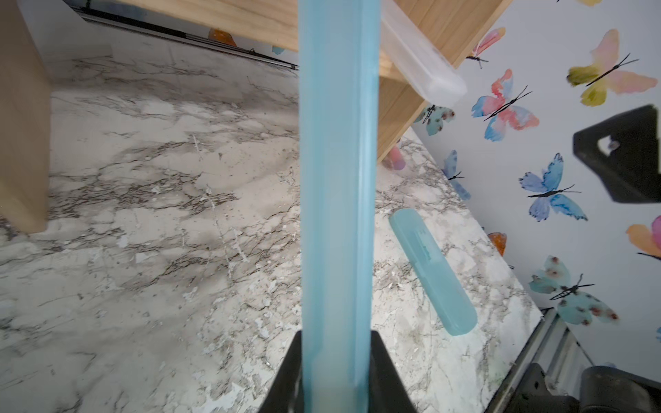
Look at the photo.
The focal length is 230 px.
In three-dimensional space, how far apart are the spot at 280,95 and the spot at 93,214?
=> ~37.2 cm
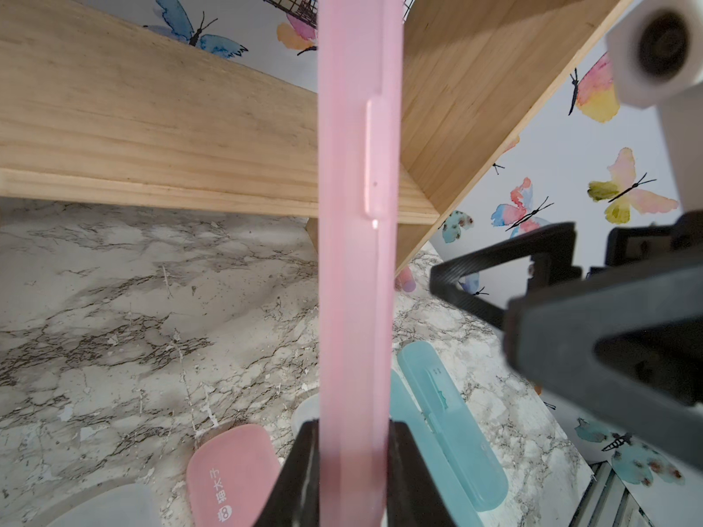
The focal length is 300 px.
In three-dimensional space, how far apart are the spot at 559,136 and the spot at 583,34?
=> ~43.2 cm
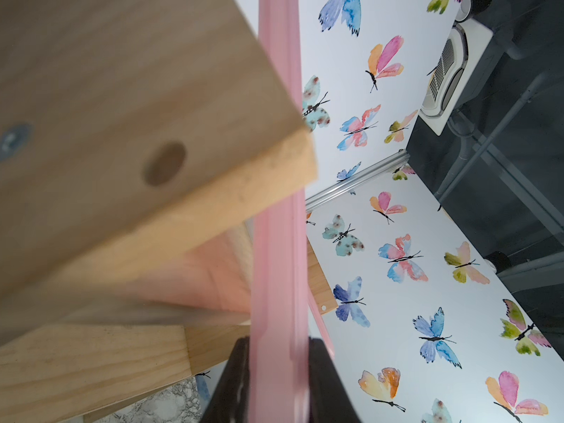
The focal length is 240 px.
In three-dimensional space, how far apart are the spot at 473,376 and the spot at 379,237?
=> ~40.8 cm
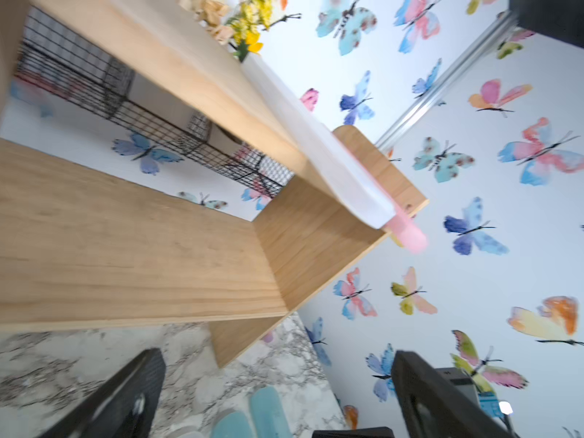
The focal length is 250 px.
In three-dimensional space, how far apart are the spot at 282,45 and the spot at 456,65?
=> ~52.8 cm
